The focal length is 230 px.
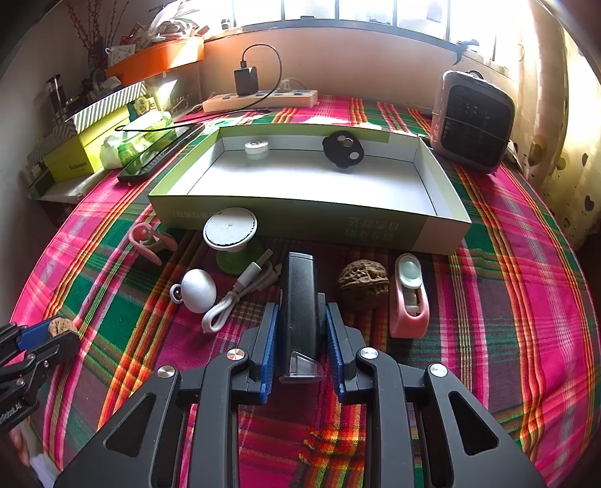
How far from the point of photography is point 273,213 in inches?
5.79

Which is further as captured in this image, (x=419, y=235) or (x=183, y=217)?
(x=183, y=217)

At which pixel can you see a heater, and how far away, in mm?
(471, 120), 196 mm

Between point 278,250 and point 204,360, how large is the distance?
0.088 meters

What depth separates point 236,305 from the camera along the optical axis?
0.135m

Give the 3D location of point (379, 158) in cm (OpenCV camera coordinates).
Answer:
(9.4, -10.8, 24.1)

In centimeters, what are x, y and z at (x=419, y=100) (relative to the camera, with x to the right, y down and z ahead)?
(30.4, -38.1, 43.2)

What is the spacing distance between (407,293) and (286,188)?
0.141 m

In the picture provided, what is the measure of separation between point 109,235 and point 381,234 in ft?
0.839

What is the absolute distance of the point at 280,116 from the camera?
0.345 m

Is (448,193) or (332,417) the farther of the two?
(448,193)

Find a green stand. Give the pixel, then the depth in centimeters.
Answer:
(230, 228), 13.3 centimeters

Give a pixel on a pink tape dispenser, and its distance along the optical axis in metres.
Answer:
(409,300), 0.114 metres

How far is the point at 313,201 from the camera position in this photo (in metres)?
0.136

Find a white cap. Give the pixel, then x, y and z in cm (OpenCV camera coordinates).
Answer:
(256,146), at (-4.6, -11.3, 22.9)

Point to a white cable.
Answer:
(240, 293)

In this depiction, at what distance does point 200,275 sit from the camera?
0.404 ft

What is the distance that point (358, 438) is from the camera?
0.082m

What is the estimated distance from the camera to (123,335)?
0.387 ft

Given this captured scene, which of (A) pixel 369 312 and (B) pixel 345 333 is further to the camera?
(A) pixel 369 312

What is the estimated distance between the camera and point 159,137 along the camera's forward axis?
1.022 feet

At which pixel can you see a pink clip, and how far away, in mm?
[150,240], 155 mm

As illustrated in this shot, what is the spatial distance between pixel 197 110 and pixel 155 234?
486mm
